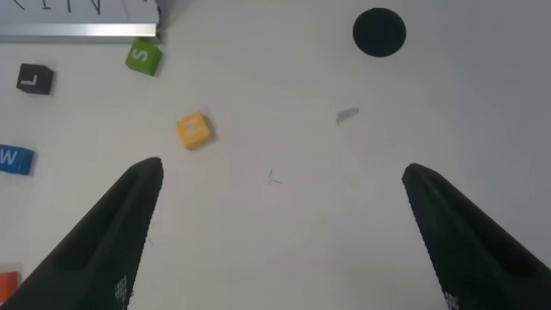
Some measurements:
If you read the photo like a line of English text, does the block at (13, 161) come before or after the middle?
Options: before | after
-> before
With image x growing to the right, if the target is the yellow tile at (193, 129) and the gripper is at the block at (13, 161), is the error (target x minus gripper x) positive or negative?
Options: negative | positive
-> positive
